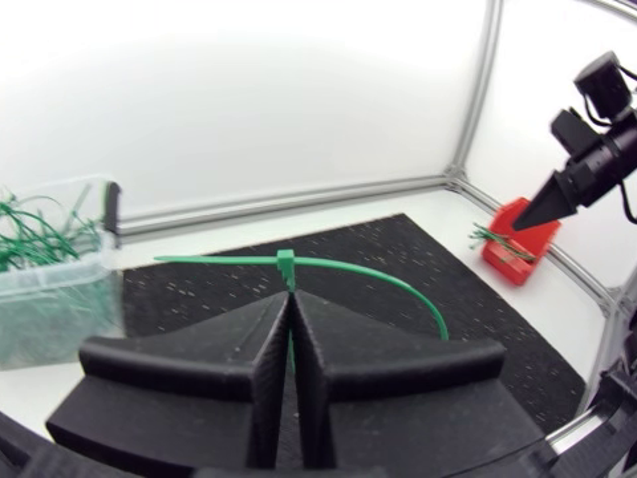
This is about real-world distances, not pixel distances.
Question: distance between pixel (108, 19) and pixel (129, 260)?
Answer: Just about 39.6 cm.

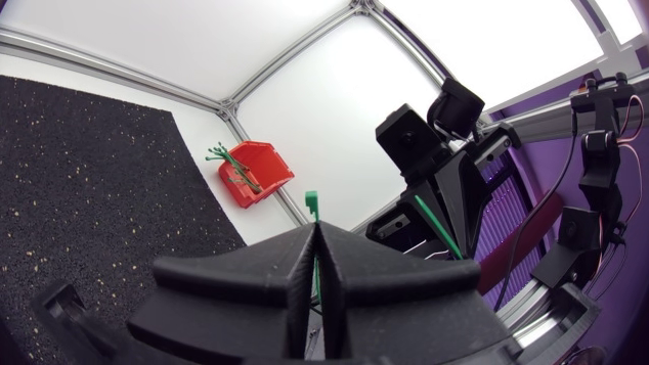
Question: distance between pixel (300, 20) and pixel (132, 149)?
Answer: Just about 71.4 cm.

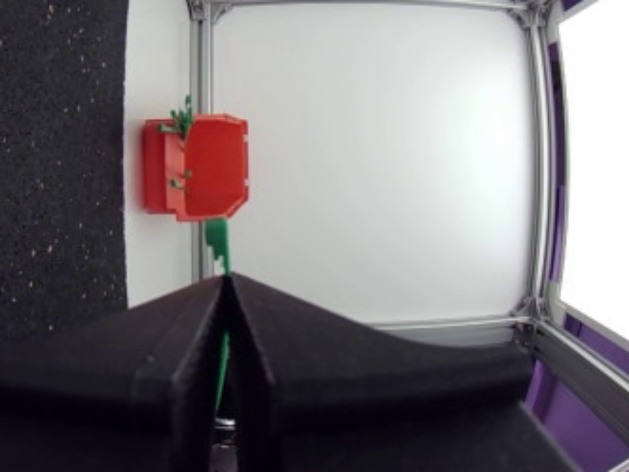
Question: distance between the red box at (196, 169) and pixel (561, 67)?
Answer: Just about 78.8 cm.

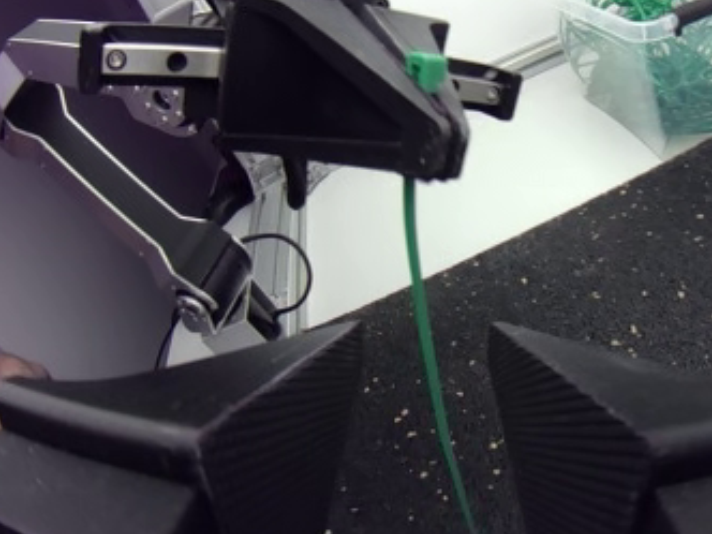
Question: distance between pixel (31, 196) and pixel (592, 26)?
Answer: Just about 181.0 cm.

